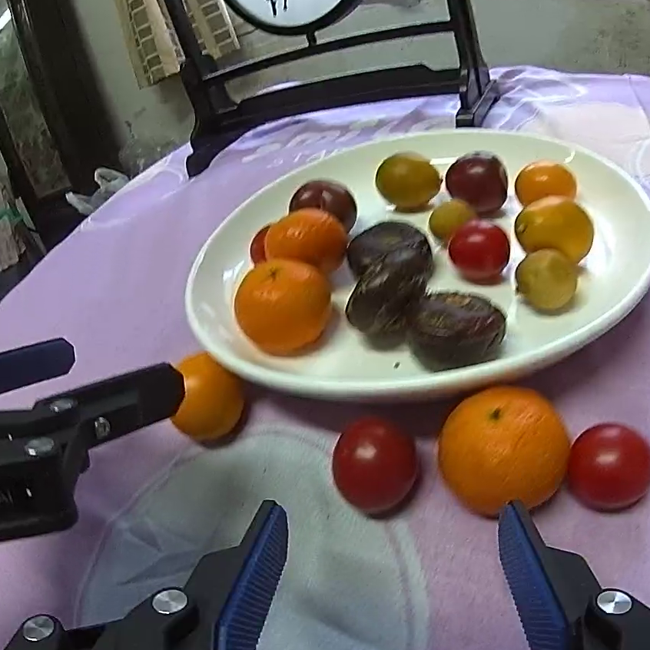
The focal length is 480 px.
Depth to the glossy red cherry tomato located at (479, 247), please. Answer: about 21.6 centimetres
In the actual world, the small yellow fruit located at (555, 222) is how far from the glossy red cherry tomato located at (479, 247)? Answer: about 3.9 centimetres
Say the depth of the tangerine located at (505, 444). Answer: about 14.0 centimetres
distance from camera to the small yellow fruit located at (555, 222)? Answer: about 20.4 centimetres
